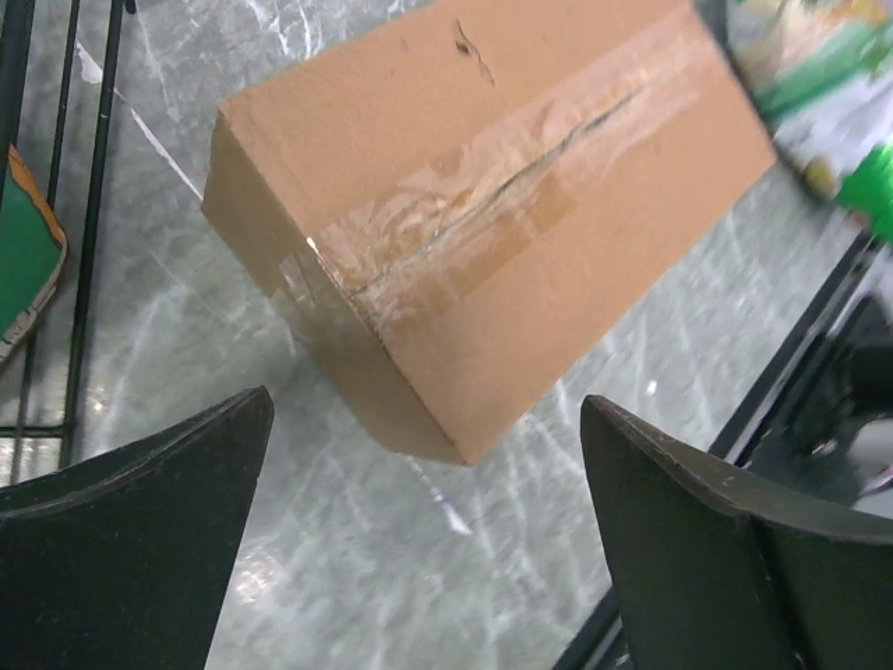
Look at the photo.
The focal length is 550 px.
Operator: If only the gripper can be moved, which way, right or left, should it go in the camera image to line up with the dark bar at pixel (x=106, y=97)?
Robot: left
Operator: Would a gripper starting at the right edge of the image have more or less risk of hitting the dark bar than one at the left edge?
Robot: less
